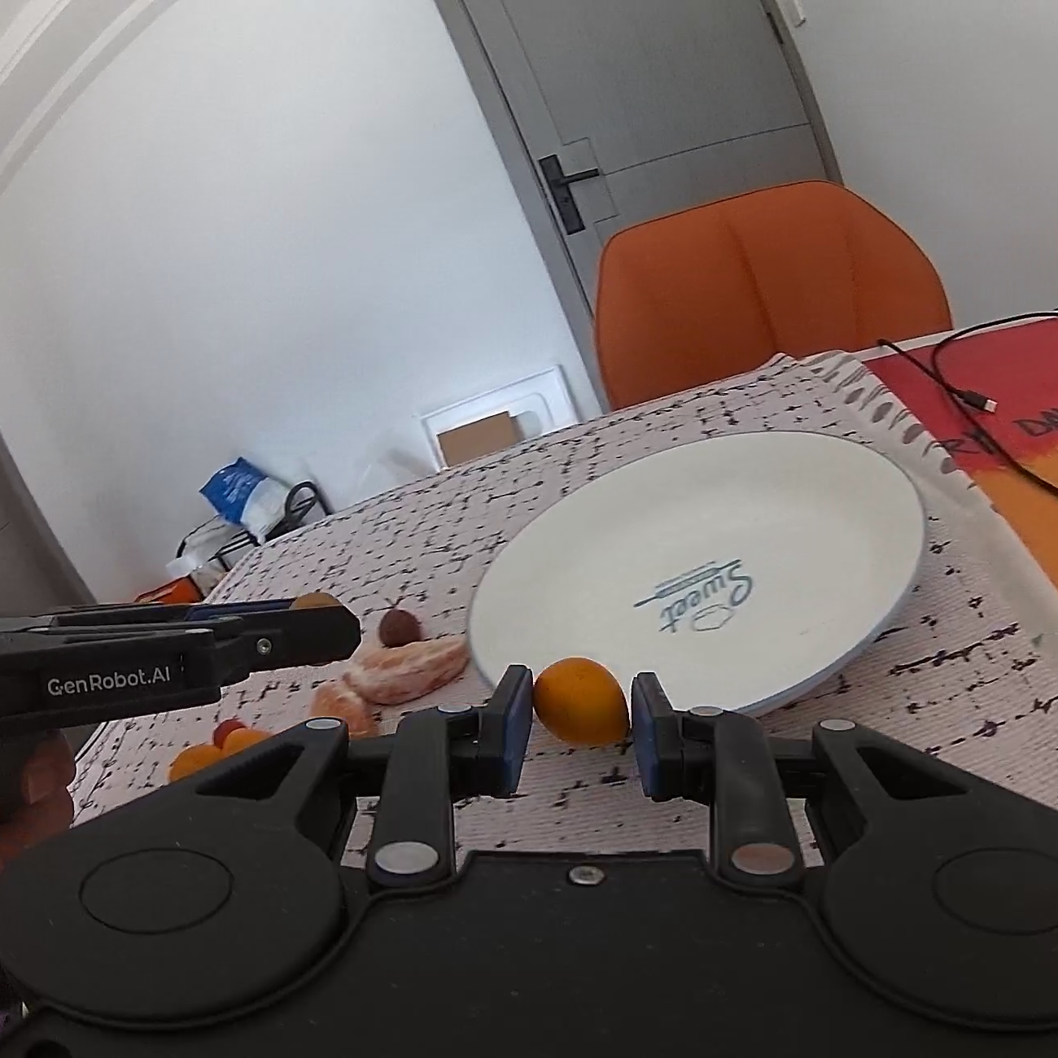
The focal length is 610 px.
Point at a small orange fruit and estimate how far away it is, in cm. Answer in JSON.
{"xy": [579, 713], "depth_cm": 12.4}
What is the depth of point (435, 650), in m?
0.303
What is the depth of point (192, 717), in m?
0.358
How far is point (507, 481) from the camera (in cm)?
50.4
